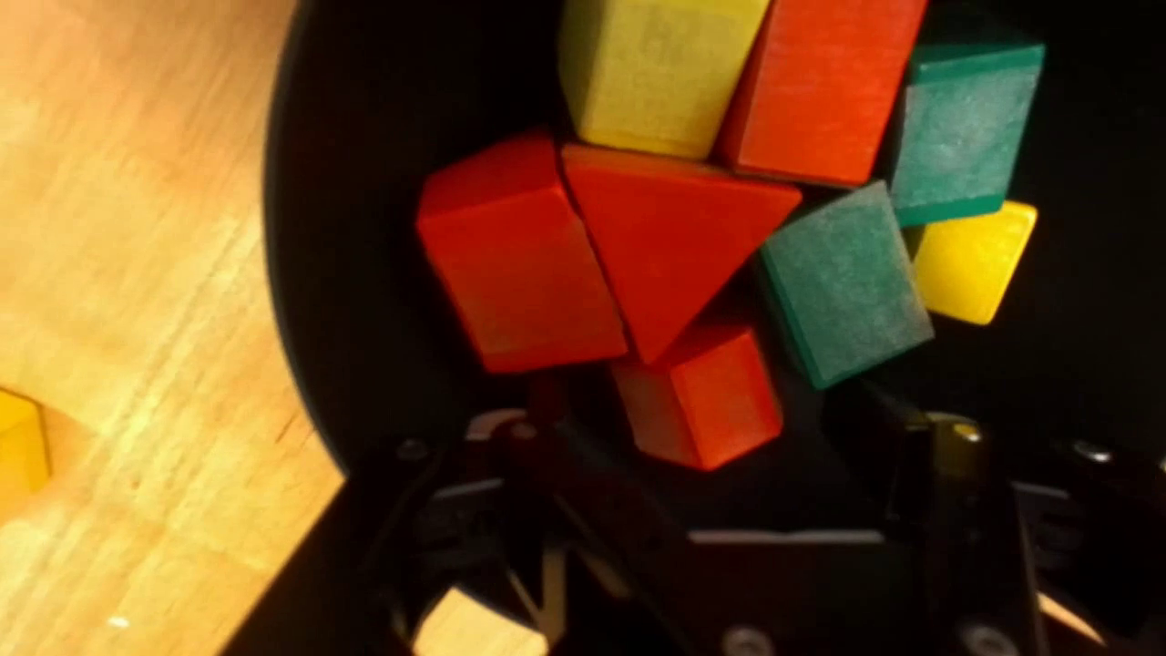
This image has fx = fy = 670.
### To grasp the small yellow block @ [974, 260], what opening width is needed? Report lengths in millimeters. Number only.
22

### In this image, is the green block @ [847, 278] narrower than 17 millimetres? (yes/no)
No.

### Identify the one closer to the camera: the dull yellow block @ [670, 83] or the small red block @ [710, 400].
dull yellow block

### what depth is the small yellow block @ [974, 260] at
Report lengths in millimeters. Number only.
144

### What distance separates the red triangular block @ [673, 236] from the camera? Report lengths in millimeters. Number only.
124

